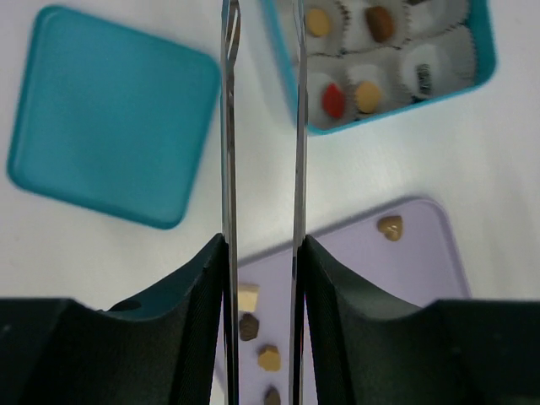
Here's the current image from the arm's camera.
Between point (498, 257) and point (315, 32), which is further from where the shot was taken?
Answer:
Point (498, 257)
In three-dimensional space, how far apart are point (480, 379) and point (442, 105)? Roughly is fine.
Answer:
About 38 cm
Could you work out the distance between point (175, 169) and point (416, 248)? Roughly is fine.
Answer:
About 28 cm
